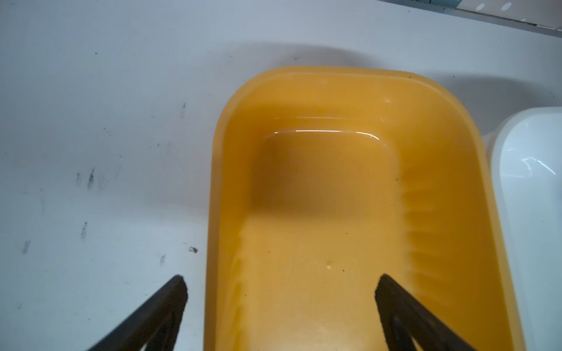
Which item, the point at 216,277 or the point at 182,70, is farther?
the point at 182,70

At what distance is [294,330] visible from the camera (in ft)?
0.493

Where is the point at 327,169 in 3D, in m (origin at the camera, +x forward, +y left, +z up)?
(0.172, -0.042, 0.002)

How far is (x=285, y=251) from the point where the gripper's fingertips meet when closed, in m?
0.064

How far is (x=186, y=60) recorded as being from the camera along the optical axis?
0.596 ft

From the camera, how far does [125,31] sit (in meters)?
0.181

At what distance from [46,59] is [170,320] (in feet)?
0.761

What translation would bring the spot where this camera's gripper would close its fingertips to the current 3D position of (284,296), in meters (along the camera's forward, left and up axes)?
(0.058, -0.003, -0.041)

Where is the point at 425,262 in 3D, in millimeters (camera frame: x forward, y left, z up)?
(154, -114, -66)

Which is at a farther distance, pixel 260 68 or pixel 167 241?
pixel 260 68

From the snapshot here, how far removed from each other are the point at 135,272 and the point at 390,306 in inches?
6.73

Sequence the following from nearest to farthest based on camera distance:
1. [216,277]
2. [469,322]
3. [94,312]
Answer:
1. [216,277]
2. [469,322]
3. [94,312]

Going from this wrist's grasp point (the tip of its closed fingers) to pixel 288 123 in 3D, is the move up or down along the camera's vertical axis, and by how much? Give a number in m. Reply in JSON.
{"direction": "up", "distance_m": 0.089}

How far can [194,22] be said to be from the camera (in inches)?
7.43

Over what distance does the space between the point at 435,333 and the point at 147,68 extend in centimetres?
24.4

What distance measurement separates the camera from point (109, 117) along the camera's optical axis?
167mm

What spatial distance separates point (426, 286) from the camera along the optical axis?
151 mm

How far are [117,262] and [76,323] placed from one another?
4.4 cm

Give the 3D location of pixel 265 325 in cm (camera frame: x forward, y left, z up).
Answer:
(14.9, 1.1, -10.9)

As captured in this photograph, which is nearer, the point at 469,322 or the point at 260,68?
the point at 469,322

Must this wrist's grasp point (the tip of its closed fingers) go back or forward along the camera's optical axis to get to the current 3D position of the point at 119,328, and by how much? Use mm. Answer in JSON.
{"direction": "back", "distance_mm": 30}

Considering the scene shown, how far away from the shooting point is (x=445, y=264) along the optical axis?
0.138 metres

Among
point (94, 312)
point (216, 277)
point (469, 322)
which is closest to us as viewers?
point (216, 277)

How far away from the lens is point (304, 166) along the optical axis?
0.170 meters

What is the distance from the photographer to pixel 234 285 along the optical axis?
142 mm

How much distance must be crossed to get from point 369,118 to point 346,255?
107 millimetres

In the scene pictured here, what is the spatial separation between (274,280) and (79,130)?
19.7 centimetres
